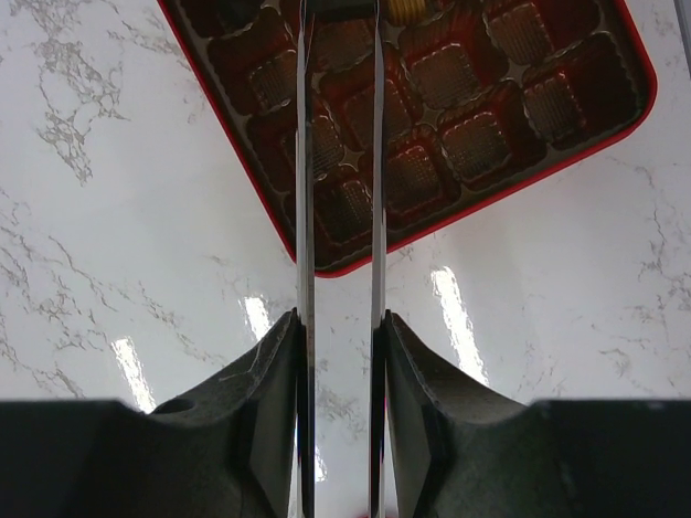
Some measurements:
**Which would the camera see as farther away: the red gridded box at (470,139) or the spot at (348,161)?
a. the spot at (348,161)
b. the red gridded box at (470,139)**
b

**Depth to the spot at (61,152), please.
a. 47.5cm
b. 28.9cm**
b

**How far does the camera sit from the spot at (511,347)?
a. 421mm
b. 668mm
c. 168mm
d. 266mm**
d

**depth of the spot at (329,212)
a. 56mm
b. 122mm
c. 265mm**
c

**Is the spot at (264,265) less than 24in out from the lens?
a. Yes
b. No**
a

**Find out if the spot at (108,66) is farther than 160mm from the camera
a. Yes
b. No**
a

